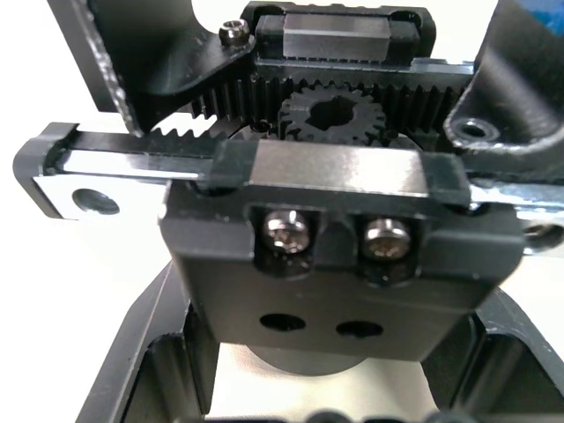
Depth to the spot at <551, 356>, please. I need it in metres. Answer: 0.060 metres
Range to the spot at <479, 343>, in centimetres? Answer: 6.5 centimetres
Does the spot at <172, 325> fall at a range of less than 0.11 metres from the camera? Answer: Yes
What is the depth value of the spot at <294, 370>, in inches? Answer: 3.5 inches
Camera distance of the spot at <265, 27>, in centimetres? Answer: 6.9 centimetres
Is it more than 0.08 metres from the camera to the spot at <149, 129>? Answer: No
